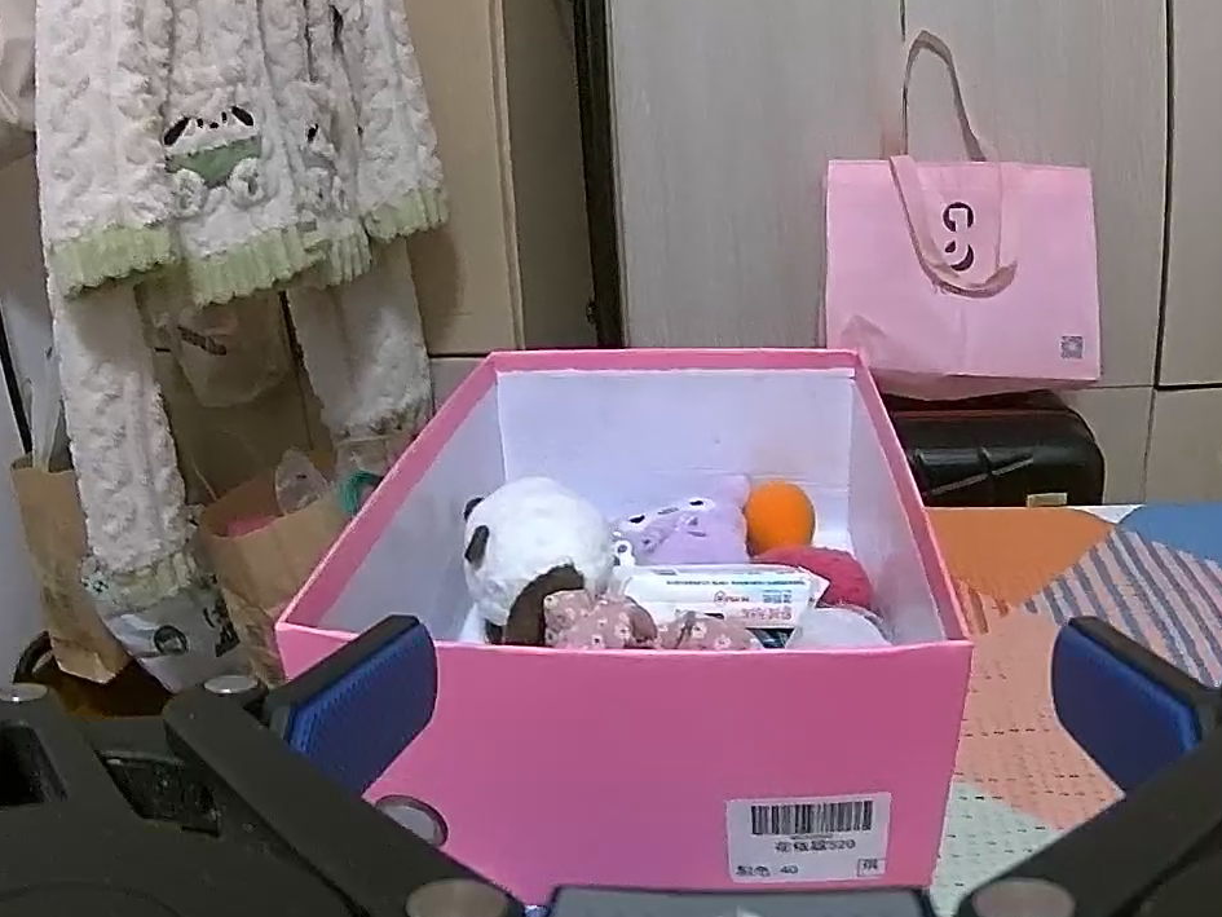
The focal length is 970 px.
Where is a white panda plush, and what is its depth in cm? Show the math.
Position in the image: (532, 538)
Edge pixels: (464, 561), (613, 561)
Size in the image = 613 - 464 = 149 px
Real size ≈ 6.6 cm
Distance from the camera = focal length × real size / size in the image = 970 × 6.6 / 149 = 43.0 cm
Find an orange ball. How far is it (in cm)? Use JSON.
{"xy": [776, 508], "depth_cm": 50.8}
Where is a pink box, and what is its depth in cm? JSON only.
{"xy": [675, 772], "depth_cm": 26.4}
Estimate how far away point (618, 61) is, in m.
1.09
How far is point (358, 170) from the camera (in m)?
1.08
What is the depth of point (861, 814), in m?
0.27
